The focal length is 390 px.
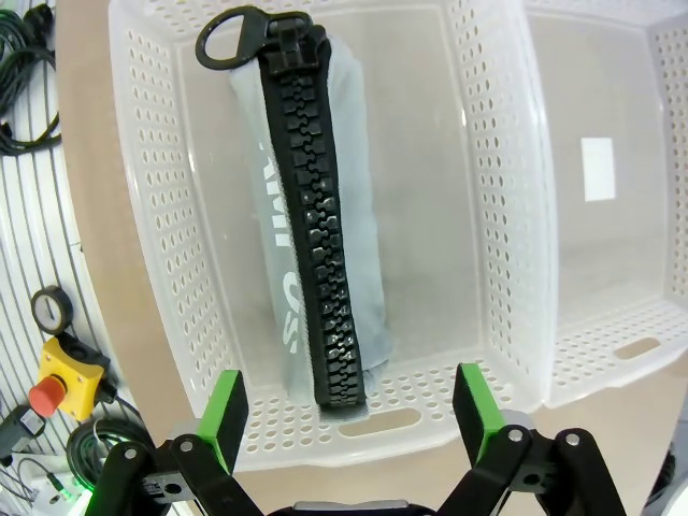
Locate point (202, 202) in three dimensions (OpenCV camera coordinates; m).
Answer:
(-0.094, -0.042, 0.245)

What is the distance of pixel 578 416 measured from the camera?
31.9 cm

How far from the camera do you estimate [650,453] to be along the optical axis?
0.356 m

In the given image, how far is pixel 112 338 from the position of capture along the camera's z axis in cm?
26.6

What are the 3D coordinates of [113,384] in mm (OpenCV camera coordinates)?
(-287, 148, 411)

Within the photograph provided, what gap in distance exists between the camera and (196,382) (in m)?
0.205

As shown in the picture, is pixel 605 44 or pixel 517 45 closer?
pixel 517 45

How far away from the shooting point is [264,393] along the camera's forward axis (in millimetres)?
278

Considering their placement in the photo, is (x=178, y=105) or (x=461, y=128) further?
(x=461, y=128)

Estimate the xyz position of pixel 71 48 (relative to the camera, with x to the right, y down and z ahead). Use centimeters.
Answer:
(-20.7, -16.4, 21.0)

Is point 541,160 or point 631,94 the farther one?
point 631,94

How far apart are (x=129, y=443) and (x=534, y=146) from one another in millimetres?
220

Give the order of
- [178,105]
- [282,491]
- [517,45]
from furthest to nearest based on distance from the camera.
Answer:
[282,491], [178,105], [517,45]

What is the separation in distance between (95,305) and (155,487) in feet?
1.298

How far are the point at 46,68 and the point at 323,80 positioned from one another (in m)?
0.408

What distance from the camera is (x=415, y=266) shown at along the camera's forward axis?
268mm

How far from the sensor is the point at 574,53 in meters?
0.237

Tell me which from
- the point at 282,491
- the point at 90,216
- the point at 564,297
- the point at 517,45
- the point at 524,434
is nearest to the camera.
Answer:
the point at 524,434

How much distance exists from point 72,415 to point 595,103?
24.49 inches

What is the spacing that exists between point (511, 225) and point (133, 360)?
29.1 cm

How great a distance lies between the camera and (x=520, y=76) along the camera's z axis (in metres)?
0.178

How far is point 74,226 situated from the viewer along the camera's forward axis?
0.374 metres

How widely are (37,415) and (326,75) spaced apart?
58.5cm
